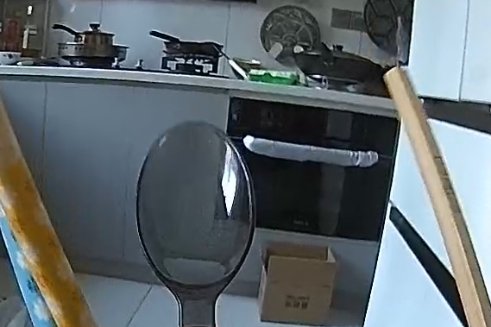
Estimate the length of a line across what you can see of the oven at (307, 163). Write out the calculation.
Actual span ≈ 44.0 cm
Endpoints: (299, 232), (315, 106)
Span in pixels = sqrt((315 - 299)^2 + (232 - 106)^2) = 127 px
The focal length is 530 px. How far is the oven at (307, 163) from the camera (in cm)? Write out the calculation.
Depth = focal length * actual span / span in pixels = 530 * 44.0 / 127 = 183.6 cm
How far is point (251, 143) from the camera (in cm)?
175.7
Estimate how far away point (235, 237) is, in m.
0.14
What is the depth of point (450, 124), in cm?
88.5
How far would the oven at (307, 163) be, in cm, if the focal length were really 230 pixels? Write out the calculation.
Depth = focal length * actual span / span in pixels = 230 * 44.0 / 127 = 79.7 cm
